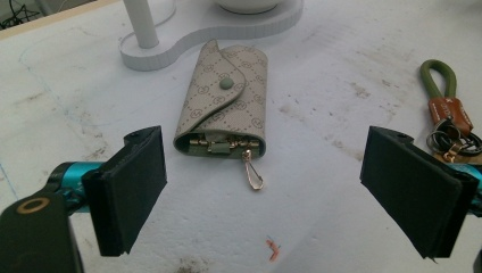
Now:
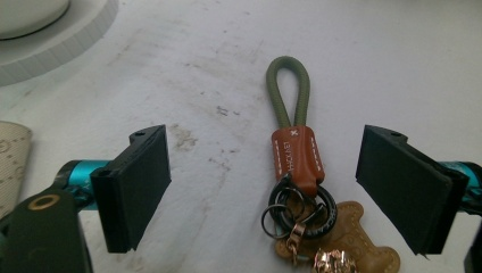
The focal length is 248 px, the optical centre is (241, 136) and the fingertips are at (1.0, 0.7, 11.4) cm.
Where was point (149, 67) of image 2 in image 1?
[330, 48]
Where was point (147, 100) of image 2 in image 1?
[332, 66]
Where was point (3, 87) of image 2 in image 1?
[238, 40]
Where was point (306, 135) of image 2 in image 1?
[457, 104]
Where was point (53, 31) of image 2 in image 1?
[269, 15]
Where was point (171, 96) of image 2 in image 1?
[348, 67]
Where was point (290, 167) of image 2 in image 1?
[448, 116]
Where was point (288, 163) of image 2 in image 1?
[446, 114]
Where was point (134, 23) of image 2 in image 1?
[315, 21]
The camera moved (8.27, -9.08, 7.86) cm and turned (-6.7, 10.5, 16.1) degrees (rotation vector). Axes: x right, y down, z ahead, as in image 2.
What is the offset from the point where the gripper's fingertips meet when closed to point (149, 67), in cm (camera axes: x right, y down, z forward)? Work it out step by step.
In image 1: (330, 48)
Lens distortion: small
With the camera's turn undone = (330, 48) rotated by (6.7, -10.5, -16.1) degrees = (253, 3)
Shift in x = 253 - 149 = 104 px
Pixels from centre = 253 - 241 = 12 px
Depth = (focal length × move right - pixels from centre × move ahead) / shift = (248 × 8.27 - 12 × 7.86) / 104 = (2050.96 - 94.32) / 104 = 1956.64 / 104 = 18.8 cm
Right of the camera = (x - centre x) × depth / focal length = (149 - 241) × 18.8 / 248 = -7.0 cm
Down from the camera = (y - centre y) × depth / focal length = (67 - 136) × 18.8 / 248 = -5.2 cm
From the fingertips = (right, down, depth) - fingertips = (-7.0, -5.2, 18.8) - (1.0, 0.7, 11.4) = (-8.0, -5.9, 7.4) cm
Between the fingers? no
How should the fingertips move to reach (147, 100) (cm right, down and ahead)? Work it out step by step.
In image 1: (332, 66)
Lens distortion: small
With the camera's turn undone = (332, 66) rotated by (6.7, -10.5, -16.1) degrees = (260, 21)
Shift in x = 260 - 147 = 113 px
Pixels from centre = 260 - 241 = 19 px
Depth = (focal length × move right - pixels from centre × move ahead) / shift = (248 × 8.27 - 19 × 7.86) / 113 = (2050.96 - 149.34) / 113 = 1901.62 / 113 = 16.8 cm
Right of the camera = (x - centre x) × depth / focal length = (147 - 241) × 16.8 / 248 = -6.4 cm
Down from the camera = (y - centre y) × depth / focal length = (100 - 136) × 16.8 / 248 = -2.4 cm
From the fingertips = (right, down, depth) - fingertips = (-6.4, -2.4, 16.8) - (1.0, 0.7, 11.4) = (-7.4, -3.1, 5.4) cm
Between the fingers? no
